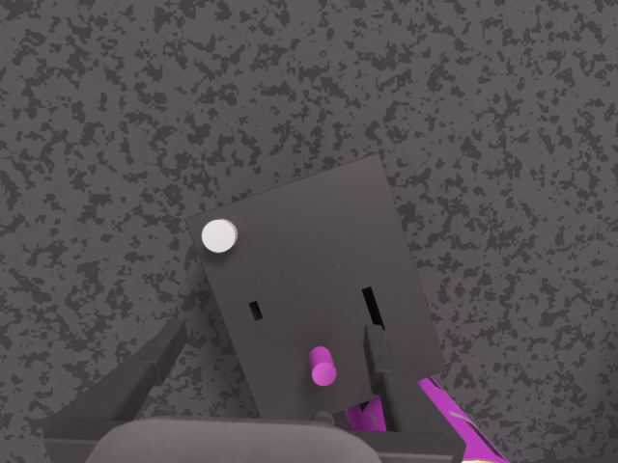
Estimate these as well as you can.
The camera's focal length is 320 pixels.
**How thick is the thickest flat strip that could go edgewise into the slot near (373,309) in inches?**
Roughly 0.2 in

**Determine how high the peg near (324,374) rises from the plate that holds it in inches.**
Roughly 0.7 in

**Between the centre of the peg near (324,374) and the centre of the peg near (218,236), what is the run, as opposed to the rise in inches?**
Roughly 3.1 in

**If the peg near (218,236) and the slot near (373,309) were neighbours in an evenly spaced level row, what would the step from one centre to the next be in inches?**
Roughly 3.3 in

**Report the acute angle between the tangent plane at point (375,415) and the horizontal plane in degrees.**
Roughly 90 deg

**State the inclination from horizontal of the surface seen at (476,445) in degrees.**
Roughly 90 deg

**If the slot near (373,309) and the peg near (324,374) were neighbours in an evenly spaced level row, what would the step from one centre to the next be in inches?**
Roughly 1.4 in

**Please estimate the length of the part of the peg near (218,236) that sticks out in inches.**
Roughly 0.3 in

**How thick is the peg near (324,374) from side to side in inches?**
Roughly 0.4 in

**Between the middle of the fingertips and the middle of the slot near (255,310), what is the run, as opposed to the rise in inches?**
Roughly 0.4 in

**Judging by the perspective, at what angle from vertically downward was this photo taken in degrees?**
Roughly 6 deg

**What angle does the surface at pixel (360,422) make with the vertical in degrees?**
Roughly 0 deg

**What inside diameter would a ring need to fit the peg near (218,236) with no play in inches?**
Roughly 0.6 in

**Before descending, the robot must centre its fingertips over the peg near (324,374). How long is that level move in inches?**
Roughly 1.4 in

